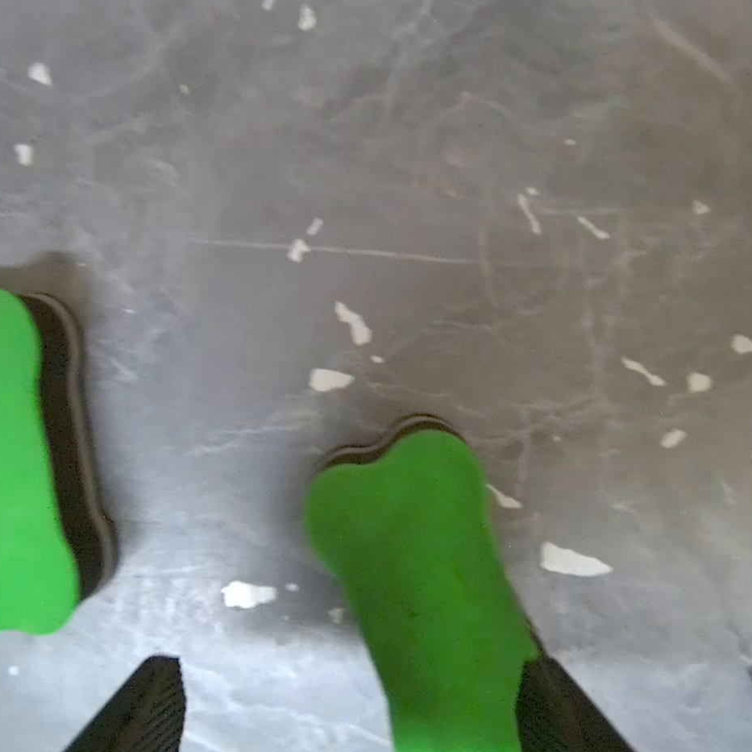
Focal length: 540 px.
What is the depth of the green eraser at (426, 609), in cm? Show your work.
Physical size ≈ 3.1 cm
Endpoints: (364, 635), (506, 578)
Apparent size = √((506 − 364)² + (635 − 578)²) = 153 px
Distance from the camera = focal length × physical size ÷ apparent size = 540 × 3.1 ÷ 153 = 10.9 cm
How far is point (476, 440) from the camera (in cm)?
13.1
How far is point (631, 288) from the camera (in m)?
0.127
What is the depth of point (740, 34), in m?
0.122
